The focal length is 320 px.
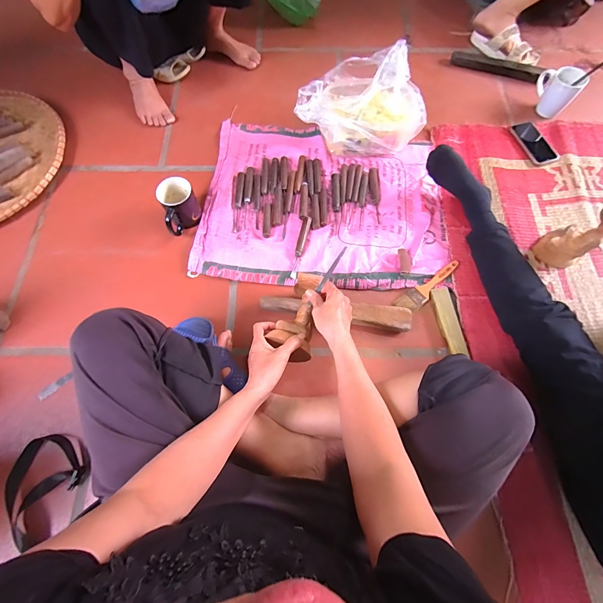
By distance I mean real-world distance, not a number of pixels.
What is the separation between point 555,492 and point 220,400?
63.3 centimetres

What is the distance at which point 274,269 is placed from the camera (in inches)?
29.88

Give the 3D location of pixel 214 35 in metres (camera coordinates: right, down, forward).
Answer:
(-0.272, -0.835, 0.989)

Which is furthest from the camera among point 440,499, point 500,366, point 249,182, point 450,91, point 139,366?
point 450,91

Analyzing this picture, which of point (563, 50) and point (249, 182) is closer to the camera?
point (249, 182)

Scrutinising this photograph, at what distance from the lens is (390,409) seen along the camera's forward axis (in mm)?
495

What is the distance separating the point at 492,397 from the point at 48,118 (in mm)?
1274

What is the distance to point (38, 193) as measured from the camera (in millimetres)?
808

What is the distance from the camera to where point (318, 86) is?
2.598 feet

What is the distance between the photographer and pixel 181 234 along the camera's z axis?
776 millimetres

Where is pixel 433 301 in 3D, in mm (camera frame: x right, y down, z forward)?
(301, 0, 716)

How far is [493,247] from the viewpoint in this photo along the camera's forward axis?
70.4 cm

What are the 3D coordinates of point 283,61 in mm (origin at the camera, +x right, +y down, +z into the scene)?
(-59, -786, 1032)

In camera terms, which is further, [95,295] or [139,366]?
[95,295]

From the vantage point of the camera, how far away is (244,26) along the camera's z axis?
1.103 metres

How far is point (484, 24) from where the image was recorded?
991 millimetres

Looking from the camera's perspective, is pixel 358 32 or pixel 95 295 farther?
pixel 358 32

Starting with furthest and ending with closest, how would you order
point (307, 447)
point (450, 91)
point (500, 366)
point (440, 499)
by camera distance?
point (450, 91) → point (500, 366) → point (307, 447) → point (440, 499)

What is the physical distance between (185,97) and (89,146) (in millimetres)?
322

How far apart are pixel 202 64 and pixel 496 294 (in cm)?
112.2

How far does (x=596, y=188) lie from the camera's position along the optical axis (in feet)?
2.763

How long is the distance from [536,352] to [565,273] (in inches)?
11.06

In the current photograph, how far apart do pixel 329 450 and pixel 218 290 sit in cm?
42.4
